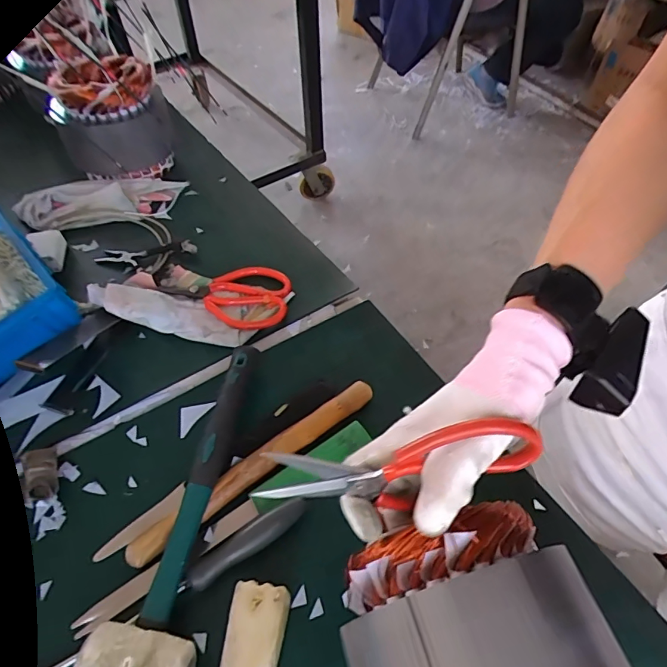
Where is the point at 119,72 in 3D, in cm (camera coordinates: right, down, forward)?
(-26.4, -32.1, 56.8)

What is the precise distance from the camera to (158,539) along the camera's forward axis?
0.371m

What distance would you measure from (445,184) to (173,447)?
1691 millimetres

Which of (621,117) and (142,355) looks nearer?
(621,117)

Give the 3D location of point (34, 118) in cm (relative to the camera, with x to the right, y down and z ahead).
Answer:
(-45.9, -33.0, 70.7)

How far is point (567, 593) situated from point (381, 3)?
2.293 meters

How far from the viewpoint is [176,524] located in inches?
14.36

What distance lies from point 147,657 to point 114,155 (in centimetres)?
55.8

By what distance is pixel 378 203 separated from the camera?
71.29 inches

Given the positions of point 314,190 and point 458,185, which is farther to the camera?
point 458,185

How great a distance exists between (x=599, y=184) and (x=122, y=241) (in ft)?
1.718

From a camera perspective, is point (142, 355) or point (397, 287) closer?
point (142, 355)

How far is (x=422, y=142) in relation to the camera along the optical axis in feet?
6.682

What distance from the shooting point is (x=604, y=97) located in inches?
80.19

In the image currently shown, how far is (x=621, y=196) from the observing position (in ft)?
0.973

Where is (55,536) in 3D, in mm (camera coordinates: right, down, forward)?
(-234, 170, 388)

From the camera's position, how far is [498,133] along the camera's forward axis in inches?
80.08

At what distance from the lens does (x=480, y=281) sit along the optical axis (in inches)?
57.28

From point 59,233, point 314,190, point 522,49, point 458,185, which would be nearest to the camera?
point 59,233

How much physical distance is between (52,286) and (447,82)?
2265 mm

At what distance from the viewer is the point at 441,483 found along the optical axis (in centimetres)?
24.7

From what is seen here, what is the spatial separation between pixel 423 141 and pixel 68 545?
2.040 metres

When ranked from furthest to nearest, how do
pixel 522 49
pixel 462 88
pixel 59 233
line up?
pixel 462 88, pixel 522 49, pixel 59 233
